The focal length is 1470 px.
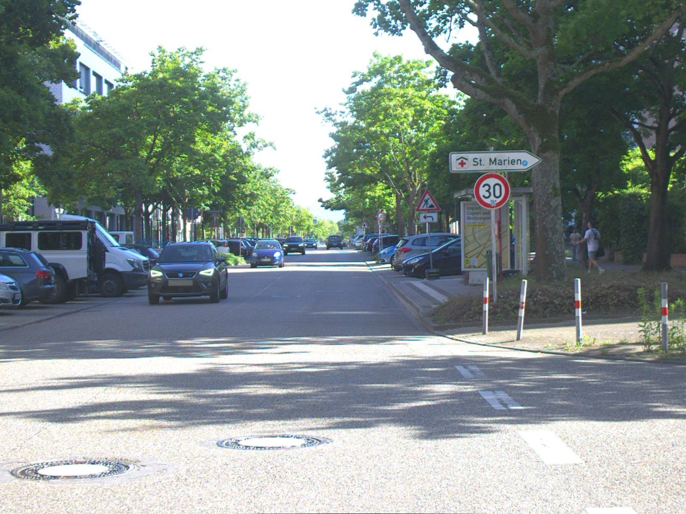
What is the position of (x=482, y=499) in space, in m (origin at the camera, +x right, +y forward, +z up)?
(0.78, 8.20, -1.35)

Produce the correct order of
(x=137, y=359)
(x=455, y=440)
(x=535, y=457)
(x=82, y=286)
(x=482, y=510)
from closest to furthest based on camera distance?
1. (x=482, y=510)
2. (x=535, y=457)
3. (x=455, y=440)
4. (x=137, y=359)
5. (x=82, y=286)

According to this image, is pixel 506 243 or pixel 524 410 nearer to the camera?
pixel 524 410

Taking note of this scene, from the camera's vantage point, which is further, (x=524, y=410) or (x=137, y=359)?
(x=137, y=359)

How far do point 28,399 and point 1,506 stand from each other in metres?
5.79

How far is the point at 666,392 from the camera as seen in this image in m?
13.7

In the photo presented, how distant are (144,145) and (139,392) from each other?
190ft

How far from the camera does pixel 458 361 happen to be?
57.9 feet

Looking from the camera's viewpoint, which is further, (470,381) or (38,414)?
(470,381)

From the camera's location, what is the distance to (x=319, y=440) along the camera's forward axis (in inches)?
420

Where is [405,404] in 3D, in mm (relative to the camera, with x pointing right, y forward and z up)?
(550, 12842, -1286)

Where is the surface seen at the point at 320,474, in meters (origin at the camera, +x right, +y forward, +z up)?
(-0.14, 9.17, -1.35)

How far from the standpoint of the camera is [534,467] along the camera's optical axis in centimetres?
932

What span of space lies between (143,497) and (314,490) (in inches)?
39.0

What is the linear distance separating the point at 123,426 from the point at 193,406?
147cm

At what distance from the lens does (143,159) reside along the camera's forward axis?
6991cm

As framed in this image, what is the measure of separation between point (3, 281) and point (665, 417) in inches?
855

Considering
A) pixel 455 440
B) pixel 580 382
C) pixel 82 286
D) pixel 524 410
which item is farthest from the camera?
pixel 82 286

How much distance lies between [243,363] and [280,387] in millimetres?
3052

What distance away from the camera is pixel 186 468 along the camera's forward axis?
374 inches

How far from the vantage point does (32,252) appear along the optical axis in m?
33.9

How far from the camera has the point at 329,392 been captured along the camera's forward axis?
46.2ft

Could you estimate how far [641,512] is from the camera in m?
7.79
